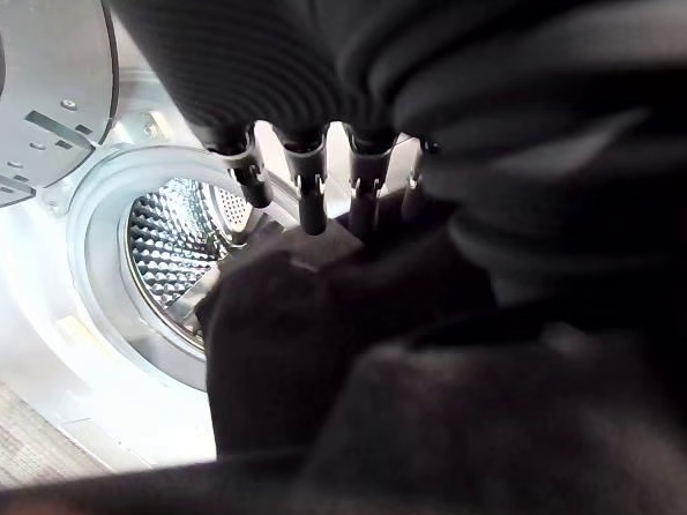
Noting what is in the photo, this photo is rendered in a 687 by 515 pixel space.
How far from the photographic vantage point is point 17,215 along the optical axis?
36.4 centimetres

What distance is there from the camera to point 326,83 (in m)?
0.073

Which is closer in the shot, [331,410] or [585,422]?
[585,422]

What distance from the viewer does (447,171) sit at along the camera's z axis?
0.243ft

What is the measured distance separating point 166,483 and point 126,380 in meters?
0.472

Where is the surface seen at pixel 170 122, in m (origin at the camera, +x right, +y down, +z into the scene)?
(-0.145, -0.112, 0.314)

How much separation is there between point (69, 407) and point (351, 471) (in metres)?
0.589

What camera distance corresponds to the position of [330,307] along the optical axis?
0.127 meters

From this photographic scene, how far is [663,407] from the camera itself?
0.066m

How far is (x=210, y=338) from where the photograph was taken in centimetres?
15.1

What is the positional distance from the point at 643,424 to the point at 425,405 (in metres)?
0.045

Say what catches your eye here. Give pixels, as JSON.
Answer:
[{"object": "steel drum", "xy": [171, 247]}]

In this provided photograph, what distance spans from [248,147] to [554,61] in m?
0.084

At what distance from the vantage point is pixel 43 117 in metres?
0.264

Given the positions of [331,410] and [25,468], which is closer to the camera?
[331,410]

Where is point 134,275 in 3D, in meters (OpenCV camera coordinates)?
(-0.250, 0.022, 0.437)

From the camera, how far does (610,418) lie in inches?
2.99

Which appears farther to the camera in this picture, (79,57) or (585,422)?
(79,57)
